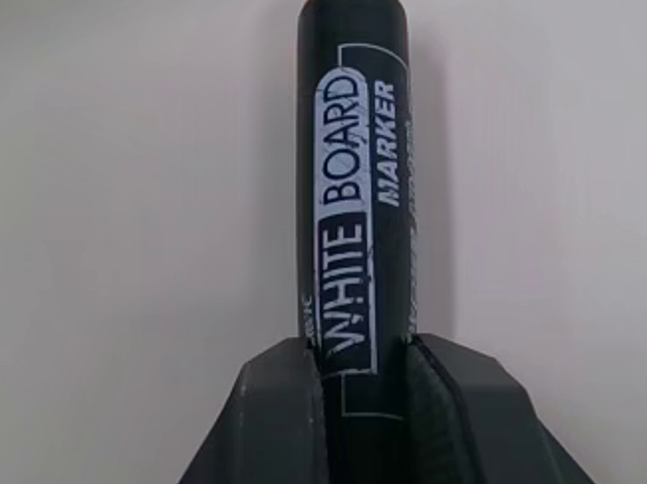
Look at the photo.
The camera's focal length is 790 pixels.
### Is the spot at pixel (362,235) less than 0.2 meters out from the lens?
Yep.

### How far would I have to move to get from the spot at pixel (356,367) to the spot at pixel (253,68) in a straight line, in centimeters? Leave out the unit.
6.8

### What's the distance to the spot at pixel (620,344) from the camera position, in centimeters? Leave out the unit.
11.4

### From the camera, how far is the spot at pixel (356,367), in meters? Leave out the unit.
0.092

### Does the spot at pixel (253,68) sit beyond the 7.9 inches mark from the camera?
Nope.

